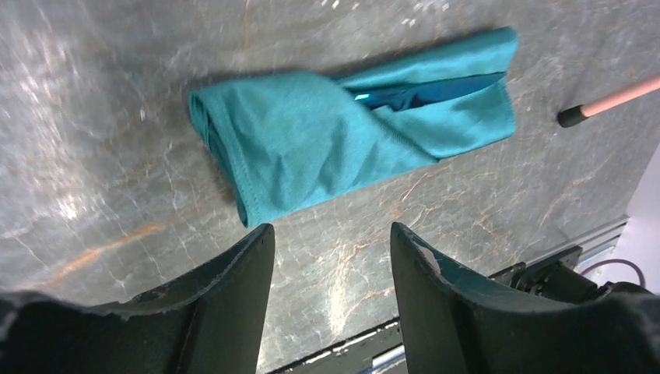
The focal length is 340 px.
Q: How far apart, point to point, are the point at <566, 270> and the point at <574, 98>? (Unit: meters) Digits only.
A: 0.286
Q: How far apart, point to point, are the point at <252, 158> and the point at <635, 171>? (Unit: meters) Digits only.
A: 0.717
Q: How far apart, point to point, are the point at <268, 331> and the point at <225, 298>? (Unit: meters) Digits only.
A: 0.214
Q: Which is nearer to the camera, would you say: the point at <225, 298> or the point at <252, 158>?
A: point at <225, 298>
